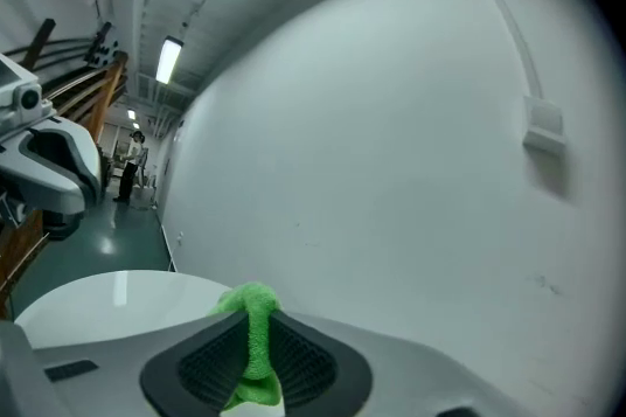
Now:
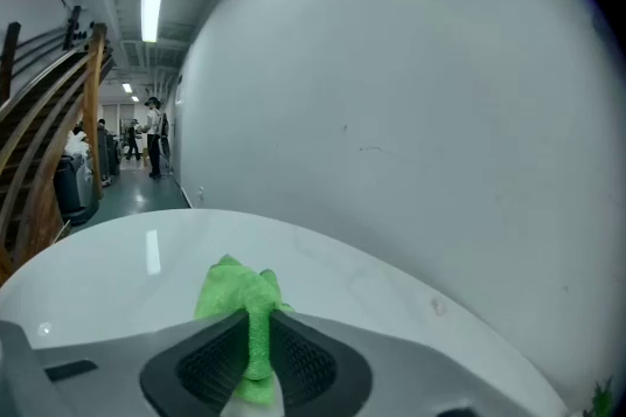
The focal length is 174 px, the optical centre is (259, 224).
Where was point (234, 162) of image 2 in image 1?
[213, 221]
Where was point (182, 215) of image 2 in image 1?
[166, 275]
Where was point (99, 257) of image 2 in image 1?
[105, 302]
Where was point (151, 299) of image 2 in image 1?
hidden
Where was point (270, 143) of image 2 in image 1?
[244, 216]
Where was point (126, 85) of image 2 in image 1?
[131, 112]
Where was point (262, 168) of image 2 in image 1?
[235, 235]
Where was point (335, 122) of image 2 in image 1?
[292, 216]
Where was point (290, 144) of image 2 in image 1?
[259, 223]
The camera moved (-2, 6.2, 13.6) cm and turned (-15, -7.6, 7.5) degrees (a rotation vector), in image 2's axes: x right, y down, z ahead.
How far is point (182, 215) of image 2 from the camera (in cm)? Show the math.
Same point in image 1: (166, 275)
Lens distortion: too large to triangulate
Depth ≈ 32.7 cm
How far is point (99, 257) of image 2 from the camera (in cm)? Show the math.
Same point in image 1: (105, 302)
Lens distortion: too large to triangulate
Depth ≈ 18.9 cm
